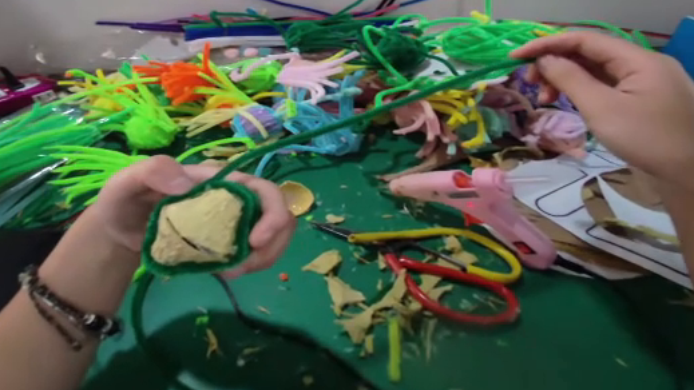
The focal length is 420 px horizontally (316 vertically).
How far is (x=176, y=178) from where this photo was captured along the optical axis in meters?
0.192

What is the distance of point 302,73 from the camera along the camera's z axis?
43.3 centimetres

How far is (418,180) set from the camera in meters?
0.388

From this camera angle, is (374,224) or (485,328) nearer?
(485,328)

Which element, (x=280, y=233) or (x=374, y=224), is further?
(x=374, y=224)

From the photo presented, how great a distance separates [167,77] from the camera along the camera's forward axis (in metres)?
0.421

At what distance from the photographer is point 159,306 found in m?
0.349

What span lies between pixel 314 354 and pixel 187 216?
0.198 meters

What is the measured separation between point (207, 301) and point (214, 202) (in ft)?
0.656

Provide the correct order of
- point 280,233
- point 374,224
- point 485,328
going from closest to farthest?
point 280,233
point 485,328
point 374,224

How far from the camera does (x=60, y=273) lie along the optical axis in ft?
0.772

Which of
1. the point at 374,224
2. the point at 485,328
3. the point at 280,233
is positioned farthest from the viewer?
the point at 374,224

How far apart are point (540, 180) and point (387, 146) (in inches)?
5.92

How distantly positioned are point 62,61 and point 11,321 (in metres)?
0.499

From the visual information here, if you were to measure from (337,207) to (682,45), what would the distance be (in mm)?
466

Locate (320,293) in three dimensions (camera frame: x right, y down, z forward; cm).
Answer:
(-2.3, 9.0, 36.8)

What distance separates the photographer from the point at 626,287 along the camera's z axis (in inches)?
15.38

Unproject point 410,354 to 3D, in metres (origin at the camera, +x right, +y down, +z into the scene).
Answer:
(0.036, 0.125, 0.343)

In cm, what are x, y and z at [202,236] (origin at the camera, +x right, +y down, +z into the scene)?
(-5.8, 2.1, 18.0)

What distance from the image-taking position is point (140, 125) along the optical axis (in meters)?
0.424

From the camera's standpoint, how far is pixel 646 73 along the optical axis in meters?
0.217

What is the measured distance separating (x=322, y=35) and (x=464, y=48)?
167mm
